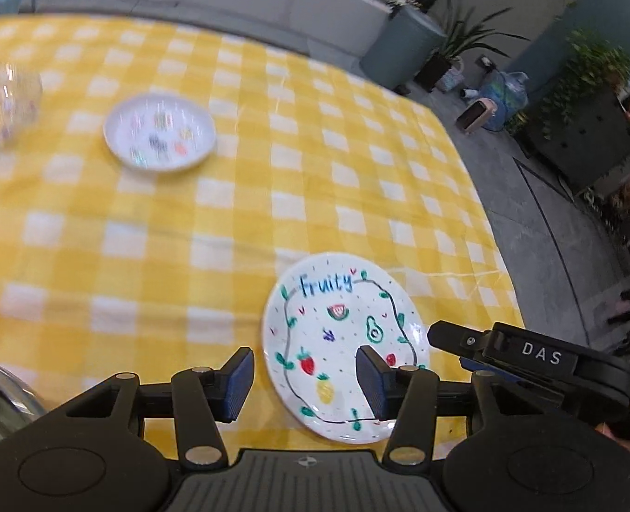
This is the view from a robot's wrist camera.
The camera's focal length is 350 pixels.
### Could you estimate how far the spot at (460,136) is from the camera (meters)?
About 1.668 meters.

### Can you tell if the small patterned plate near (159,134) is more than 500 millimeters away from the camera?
No.

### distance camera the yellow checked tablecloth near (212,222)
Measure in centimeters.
Around 25.3 centimeters.

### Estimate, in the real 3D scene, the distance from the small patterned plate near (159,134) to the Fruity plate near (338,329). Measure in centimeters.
The distance is about 21.7 centimeters.

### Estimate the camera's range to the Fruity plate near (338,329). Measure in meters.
I'd say 0.253 meters.

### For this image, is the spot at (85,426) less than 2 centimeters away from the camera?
No.

